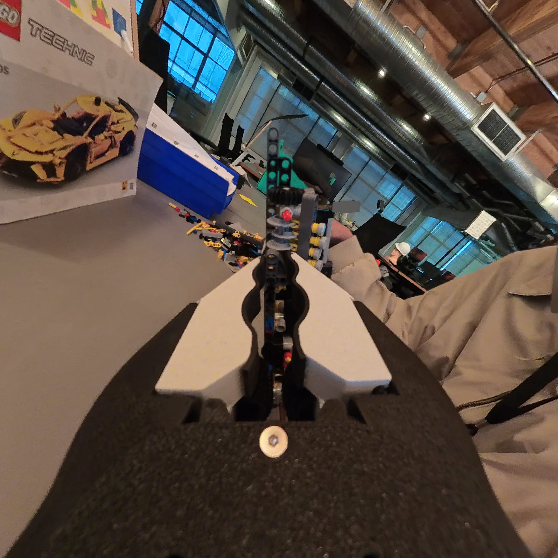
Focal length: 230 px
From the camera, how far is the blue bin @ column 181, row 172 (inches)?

About 19.5in

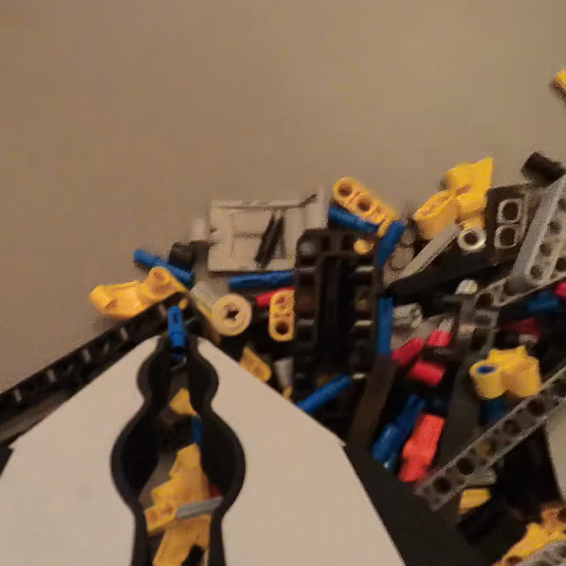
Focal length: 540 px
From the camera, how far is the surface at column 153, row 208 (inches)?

About 7.9in

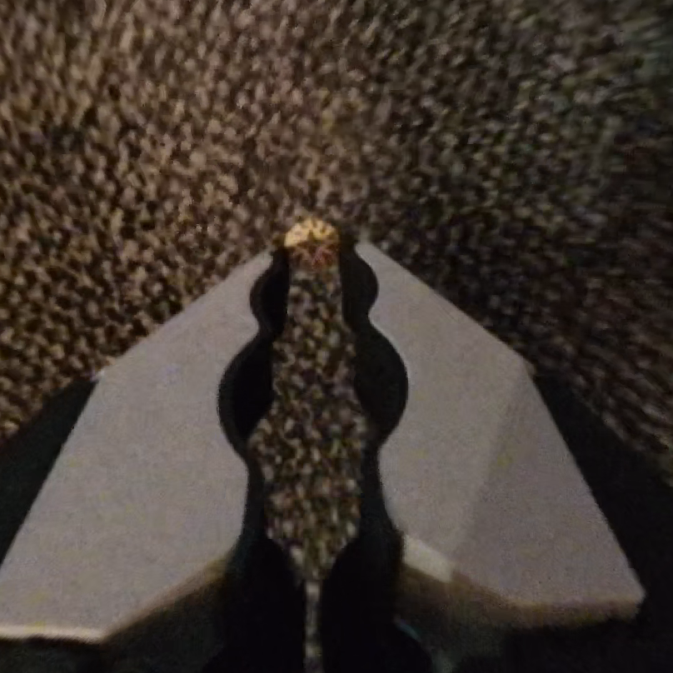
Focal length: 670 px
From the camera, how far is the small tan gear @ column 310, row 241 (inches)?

About 5.8in

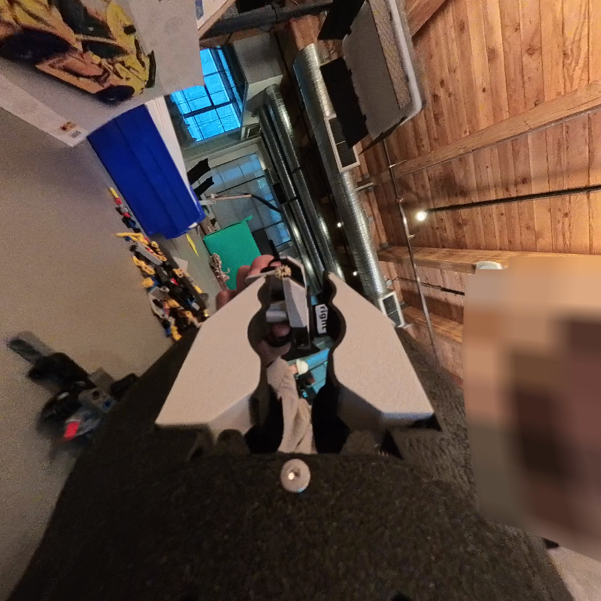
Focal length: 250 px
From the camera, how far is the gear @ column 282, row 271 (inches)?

About 7.8in

